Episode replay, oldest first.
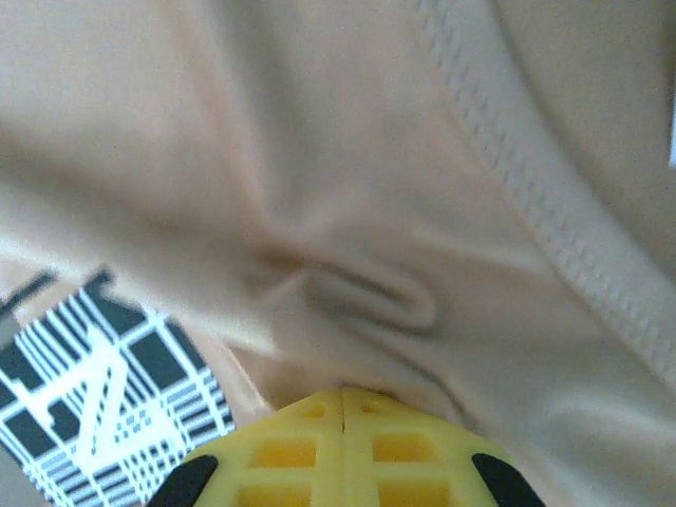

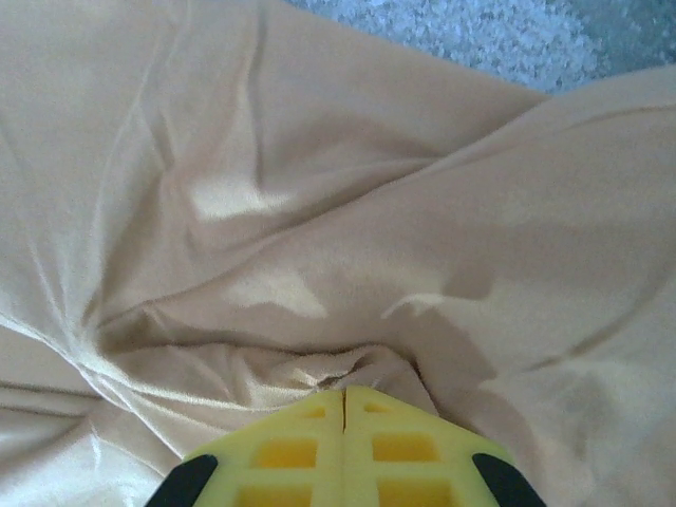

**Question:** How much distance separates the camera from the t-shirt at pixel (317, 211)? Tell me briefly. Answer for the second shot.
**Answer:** Around 11.5 cm.

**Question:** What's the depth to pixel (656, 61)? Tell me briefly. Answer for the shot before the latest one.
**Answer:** Around 6.8 cm.

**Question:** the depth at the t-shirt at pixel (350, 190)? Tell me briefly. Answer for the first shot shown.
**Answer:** Approximately 8.3 cm.

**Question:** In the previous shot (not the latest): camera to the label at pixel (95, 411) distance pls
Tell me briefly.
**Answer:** Around 11.1 cm.

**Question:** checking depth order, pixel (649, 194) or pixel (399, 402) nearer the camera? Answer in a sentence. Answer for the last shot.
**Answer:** The closer one is pixel (399, 402).

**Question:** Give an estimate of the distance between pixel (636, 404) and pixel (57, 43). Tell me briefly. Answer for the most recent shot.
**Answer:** Close to 19.4 cm.

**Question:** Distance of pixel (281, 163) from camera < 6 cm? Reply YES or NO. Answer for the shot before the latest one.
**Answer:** NO

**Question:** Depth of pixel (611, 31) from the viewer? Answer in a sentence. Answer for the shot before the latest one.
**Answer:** Pixel (611, 31) sits about 6.8 cm away.

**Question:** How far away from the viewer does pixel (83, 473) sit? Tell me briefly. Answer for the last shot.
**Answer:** Around 13.2 cm.

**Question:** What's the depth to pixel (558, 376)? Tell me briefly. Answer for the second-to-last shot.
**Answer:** Somewhere near 8.6 cm.

